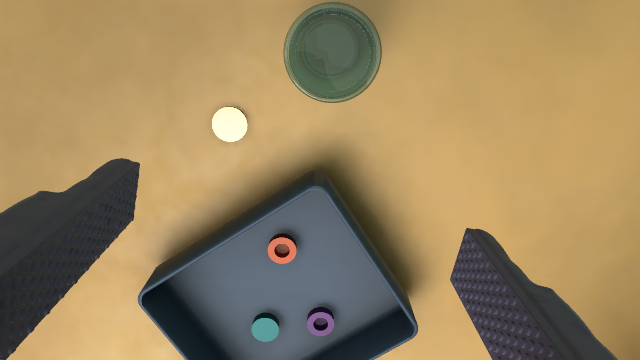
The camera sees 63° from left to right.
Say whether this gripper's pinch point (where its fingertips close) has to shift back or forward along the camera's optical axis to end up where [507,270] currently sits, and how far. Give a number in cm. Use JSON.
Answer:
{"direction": "back", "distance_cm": 3.4}

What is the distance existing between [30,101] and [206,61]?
0.133 meters

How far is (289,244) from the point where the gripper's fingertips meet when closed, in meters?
0.194

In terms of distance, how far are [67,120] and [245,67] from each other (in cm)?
13.8

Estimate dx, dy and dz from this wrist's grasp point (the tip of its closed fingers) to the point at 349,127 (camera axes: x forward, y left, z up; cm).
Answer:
(18.2, -2.9, 5.6)

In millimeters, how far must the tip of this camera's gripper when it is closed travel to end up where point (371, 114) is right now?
196

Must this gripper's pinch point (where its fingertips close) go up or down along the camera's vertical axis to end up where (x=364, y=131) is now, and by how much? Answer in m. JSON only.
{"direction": "up", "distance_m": 0.053}

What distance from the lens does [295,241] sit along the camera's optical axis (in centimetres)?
40.5

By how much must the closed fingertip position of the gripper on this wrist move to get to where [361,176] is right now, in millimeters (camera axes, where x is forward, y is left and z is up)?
(193, -39, 20)

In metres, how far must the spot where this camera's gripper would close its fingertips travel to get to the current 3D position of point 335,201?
0.151

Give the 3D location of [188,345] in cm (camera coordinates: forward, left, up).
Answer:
(39.8, 10.0, -12.6)

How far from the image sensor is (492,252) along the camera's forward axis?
18.7 centimetres

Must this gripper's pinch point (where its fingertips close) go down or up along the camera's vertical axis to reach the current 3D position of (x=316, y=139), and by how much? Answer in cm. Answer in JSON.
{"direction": "up", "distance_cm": 4.7}

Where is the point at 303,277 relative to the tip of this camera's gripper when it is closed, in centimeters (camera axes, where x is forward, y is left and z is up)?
(20.9, 0.6, -6.0)

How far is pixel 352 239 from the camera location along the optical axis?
0.407 m

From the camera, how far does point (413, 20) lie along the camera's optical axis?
36.8cm

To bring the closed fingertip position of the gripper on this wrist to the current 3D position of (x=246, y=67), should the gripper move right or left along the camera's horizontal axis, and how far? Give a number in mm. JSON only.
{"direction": "left", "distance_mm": 45}

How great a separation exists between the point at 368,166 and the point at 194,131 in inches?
5.24

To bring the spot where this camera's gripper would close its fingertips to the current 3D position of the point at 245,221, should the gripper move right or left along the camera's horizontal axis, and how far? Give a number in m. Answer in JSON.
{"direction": "left", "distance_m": 0.045}

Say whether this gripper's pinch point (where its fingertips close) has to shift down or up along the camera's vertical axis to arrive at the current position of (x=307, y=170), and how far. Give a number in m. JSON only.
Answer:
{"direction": "up", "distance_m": 0.024}
